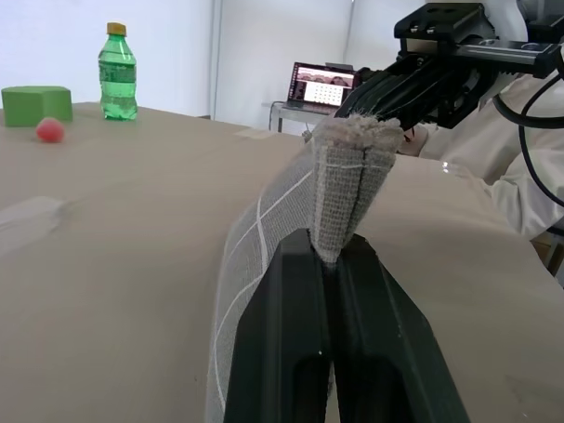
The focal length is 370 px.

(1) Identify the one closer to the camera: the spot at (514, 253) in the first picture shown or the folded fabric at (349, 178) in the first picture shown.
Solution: folded fabric at (349, 178) in the first picture shown
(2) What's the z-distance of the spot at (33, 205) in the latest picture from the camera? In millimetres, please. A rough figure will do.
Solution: 299
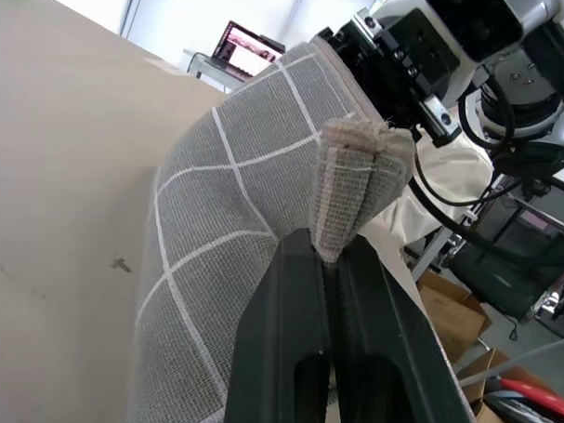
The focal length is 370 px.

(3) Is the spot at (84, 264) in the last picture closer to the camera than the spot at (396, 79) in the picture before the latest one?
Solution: yep
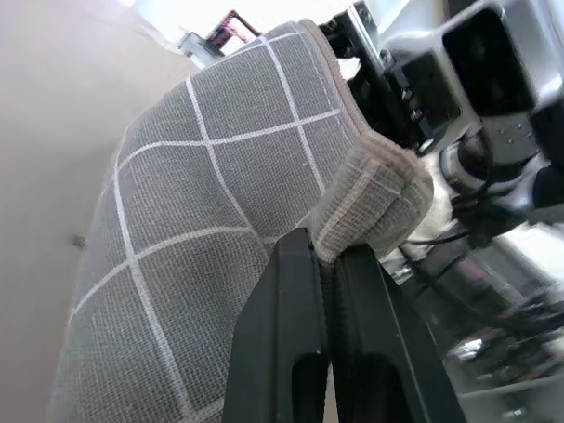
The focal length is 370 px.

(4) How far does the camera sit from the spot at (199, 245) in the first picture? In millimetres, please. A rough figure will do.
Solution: 265
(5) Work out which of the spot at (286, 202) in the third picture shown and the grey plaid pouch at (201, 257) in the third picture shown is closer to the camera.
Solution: grey plaid pouch at (201, 257) in the third picture shown
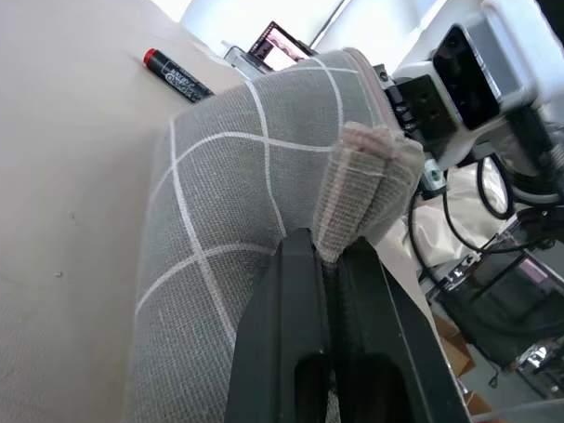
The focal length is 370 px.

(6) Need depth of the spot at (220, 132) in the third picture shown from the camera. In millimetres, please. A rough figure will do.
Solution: 139
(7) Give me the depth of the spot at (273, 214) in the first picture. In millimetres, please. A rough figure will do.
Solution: 157
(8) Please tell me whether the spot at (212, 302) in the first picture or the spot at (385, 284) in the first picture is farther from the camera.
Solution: spot at (212, 302) in the first picture
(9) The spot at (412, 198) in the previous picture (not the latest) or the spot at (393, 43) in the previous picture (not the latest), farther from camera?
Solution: spot at (393, 43) in the previous picture (not the latest)
